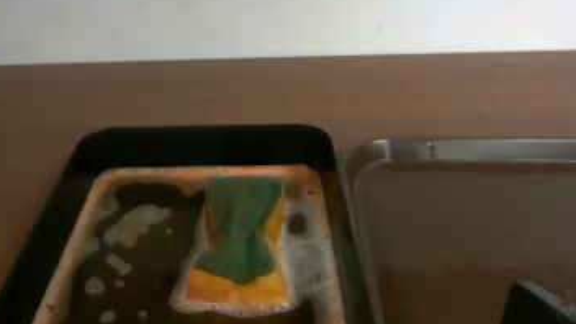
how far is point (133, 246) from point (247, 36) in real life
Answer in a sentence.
The distance of point (247, 36) from point (133, 246) is about 0.327 m.

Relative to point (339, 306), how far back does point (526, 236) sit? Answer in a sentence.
Seen from the camera, point (526, 236) lies further off than point (339, 306) by about 0.058 m.

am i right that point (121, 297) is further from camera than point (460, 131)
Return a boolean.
false

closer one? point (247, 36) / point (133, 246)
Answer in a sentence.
In this photo, of point (247, 36) and point (133, 246), the one closer to the camera is point (133, 246).

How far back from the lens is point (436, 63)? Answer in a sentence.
In this image, the depth of point (436, 63) is roughly 0.603 m.

